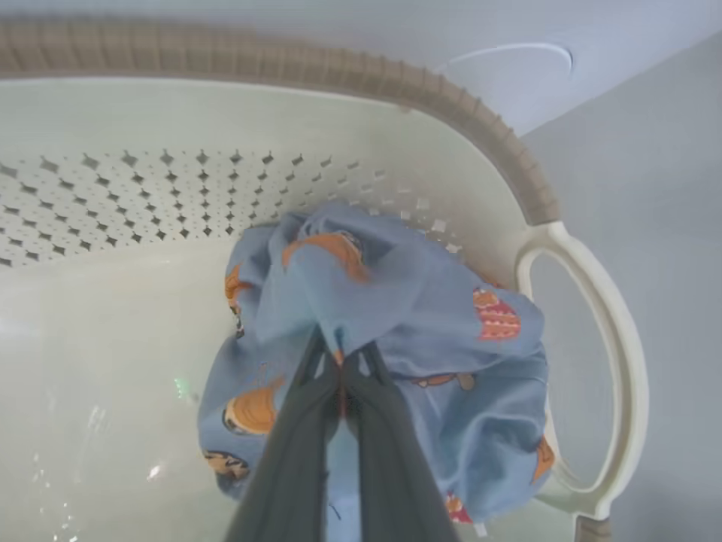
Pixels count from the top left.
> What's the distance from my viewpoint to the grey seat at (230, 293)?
no grey seat visible
